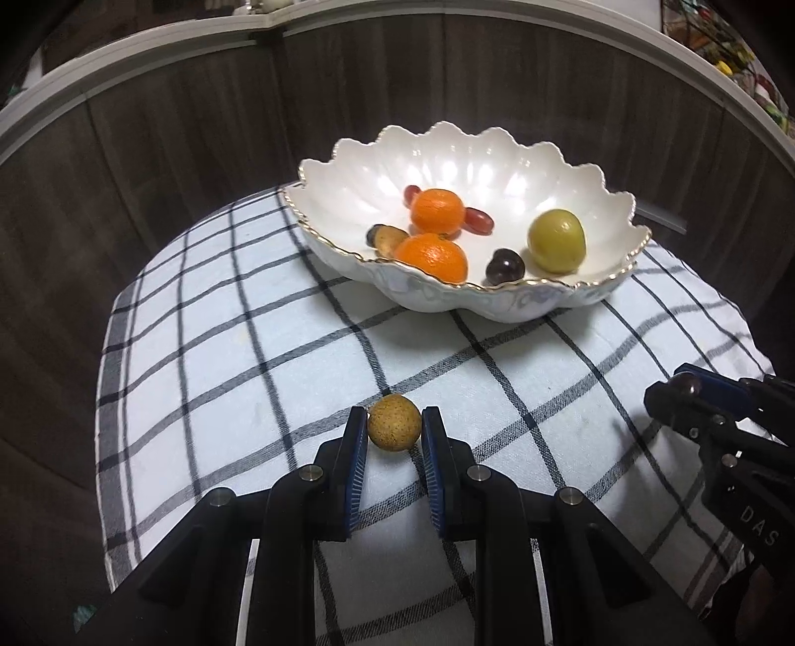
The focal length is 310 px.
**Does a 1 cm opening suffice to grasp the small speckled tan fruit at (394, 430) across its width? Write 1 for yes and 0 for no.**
0

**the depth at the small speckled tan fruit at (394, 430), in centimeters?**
11.1

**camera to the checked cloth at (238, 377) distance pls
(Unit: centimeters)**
17.4

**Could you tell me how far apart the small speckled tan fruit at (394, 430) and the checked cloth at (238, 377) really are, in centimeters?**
11.7

